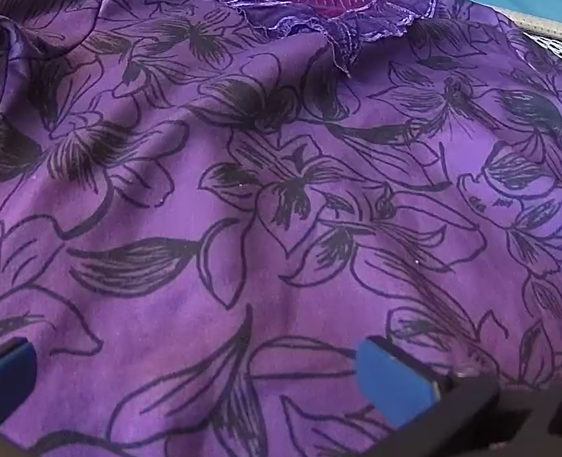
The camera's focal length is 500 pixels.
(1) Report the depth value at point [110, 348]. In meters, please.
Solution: Roughly 0.167 meters.
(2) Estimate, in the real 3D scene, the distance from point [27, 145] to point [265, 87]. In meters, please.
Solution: It comes to 0.140 meters.
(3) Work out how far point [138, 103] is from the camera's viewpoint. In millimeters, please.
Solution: 258 millimeters, roughly.
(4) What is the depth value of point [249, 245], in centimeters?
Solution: Roughly 21.4 centimeters from the viewpoint.
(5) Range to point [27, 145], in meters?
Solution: 0.236 meters, roughly.
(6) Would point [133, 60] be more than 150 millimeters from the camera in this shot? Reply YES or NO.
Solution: YES
